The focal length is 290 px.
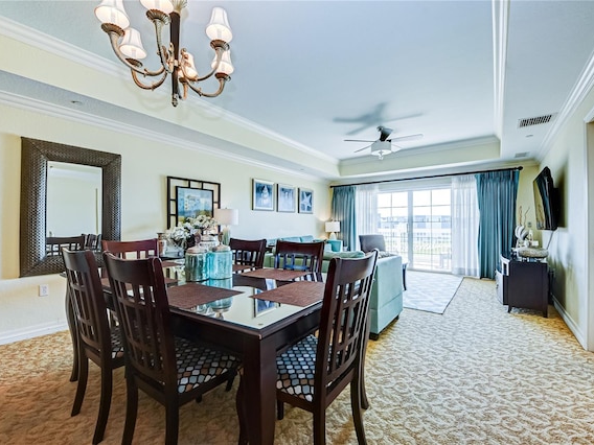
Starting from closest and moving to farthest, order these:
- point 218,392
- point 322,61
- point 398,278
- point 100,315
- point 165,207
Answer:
point 100,315 → point 218,392 → point 322,61 → point 398,278 → point 165,207

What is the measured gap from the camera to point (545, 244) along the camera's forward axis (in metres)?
4.75

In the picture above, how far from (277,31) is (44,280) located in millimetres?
3310

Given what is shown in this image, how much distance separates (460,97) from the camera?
3504 mm

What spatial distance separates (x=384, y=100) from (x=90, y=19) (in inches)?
119

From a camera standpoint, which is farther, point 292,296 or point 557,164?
point 557,164

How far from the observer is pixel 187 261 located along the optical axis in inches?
74.7

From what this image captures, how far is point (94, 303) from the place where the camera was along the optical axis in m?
1.46

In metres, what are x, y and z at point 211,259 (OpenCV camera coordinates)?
(-0.57, 0.25, 1.91)

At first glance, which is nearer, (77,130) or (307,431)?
(307,431)

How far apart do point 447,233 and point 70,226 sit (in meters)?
6.71

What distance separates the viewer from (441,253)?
6.46 metres

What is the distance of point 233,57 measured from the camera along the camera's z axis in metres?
2.70

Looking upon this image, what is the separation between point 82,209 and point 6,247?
0.70m

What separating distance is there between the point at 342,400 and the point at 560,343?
7.68ft

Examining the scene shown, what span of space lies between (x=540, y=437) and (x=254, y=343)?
1.69 m

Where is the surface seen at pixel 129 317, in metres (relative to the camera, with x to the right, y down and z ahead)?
(-0.76, 0.43, 1.30)

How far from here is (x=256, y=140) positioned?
461 cm

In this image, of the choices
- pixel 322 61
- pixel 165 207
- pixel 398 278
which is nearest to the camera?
pixel 322 61

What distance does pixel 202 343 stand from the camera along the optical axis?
1283 millimetres

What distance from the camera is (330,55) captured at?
2.66m

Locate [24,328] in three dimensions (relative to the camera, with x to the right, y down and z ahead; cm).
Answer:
(-267, 104, 282)

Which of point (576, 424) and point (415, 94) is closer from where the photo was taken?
point (576, 424)
